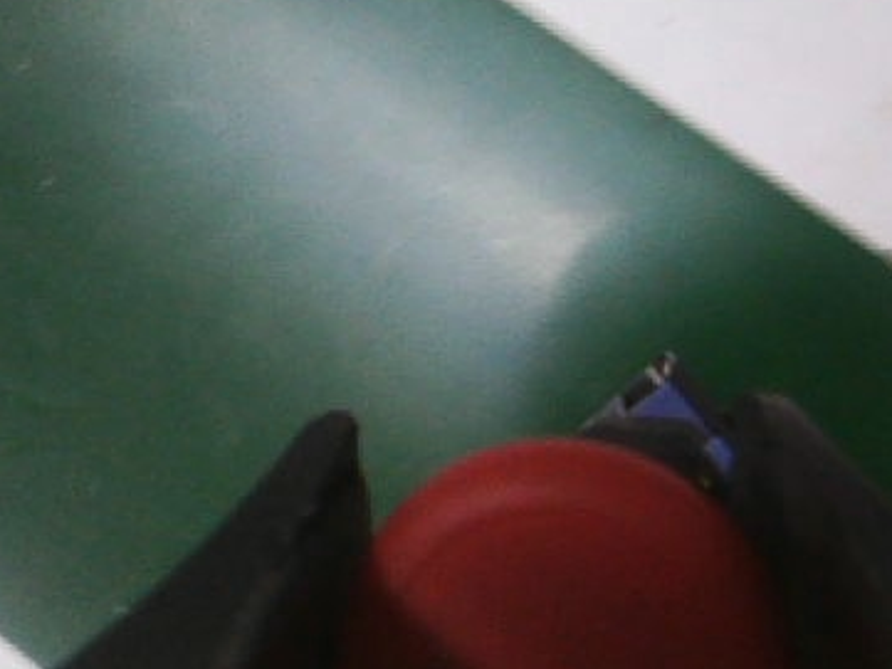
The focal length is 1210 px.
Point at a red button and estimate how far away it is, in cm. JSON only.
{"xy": [572, 620], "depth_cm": 8.9}
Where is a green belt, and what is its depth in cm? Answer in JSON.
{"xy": [203, 176], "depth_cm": 23.1}
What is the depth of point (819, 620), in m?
0.087
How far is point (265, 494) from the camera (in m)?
0.095
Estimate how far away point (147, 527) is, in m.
0.225
